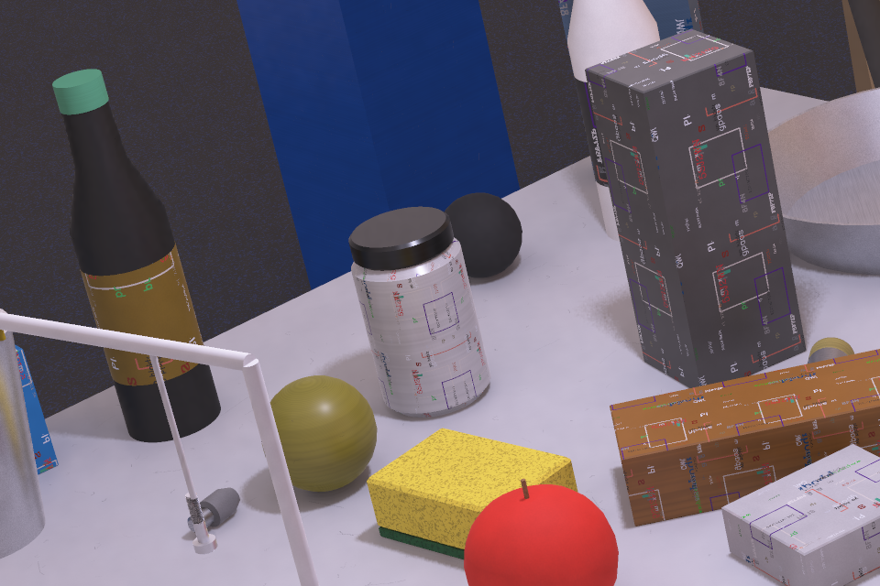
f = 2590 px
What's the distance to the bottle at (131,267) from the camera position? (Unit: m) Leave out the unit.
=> 1.6
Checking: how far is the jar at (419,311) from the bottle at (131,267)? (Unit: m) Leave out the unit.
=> 0.2
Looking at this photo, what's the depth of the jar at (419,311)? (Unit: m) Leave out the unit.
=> 1.5
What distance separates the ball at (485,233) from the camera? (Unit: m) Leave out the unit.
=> 1.7
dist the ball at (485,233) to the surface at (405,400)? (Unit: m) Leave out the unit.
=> 0.2
